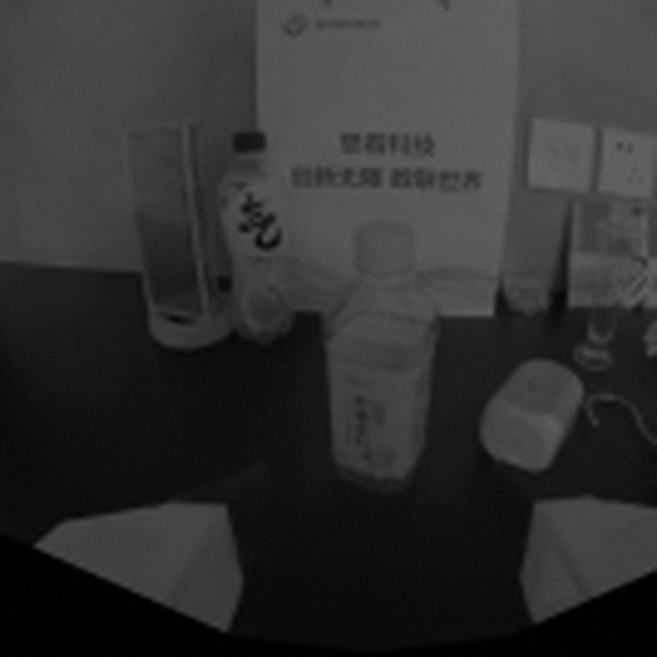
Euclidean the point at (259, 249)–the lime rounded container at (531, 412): 268 mm
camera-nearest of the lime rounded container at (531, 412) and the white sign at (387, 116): The lime rounded container
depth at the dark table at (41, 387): 361 mm
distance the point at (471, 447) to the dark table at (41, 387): 398 mm
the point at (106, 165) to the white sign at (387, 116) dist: 430 mm
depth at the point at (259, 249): 389 mm
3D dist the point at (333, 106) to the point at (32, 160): 556 mm
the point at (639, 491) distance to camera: 234 mm
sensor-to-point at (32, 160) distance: 563 mm
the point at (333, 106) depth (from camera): 370 mm
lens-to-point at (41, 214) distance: 608 mm
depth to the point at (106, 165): 547 mm
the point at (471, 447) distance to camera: 305 mm
